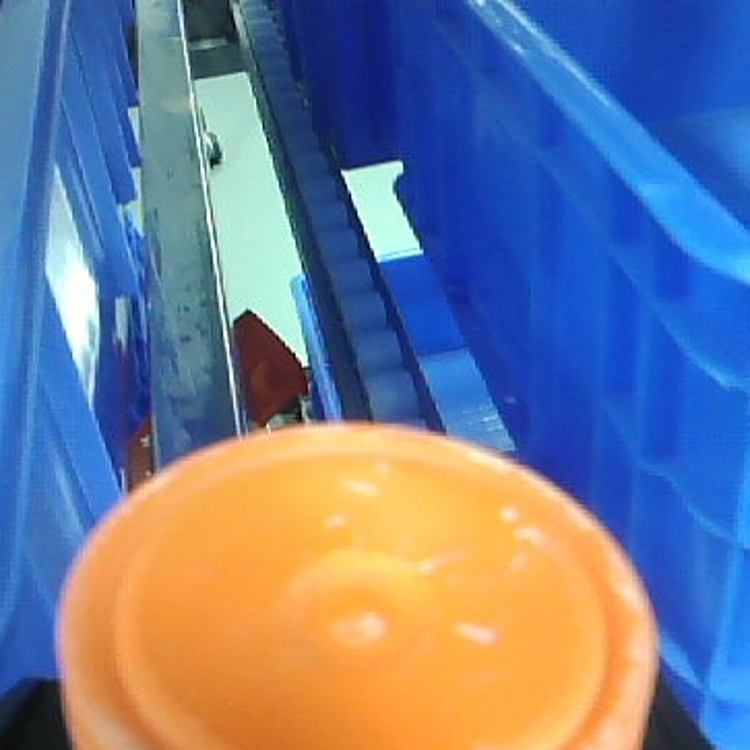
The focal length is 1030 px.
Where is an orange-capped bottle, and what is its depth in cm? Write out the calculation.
Position in the image: (358, 641)
Endpoints: (65, 707), (649, 707)
Apparent size = 649 − 65 = 584 px
Actual size ≈ 4.5 cm
Depth = focal length × actual size ÷ apparent size = 1030 × 4.5 ÷ 584 = 7.9 cm
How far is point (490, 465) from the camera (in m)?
0.094
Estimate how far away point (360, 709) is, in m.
0.076
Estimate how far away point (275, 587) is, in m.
0.084
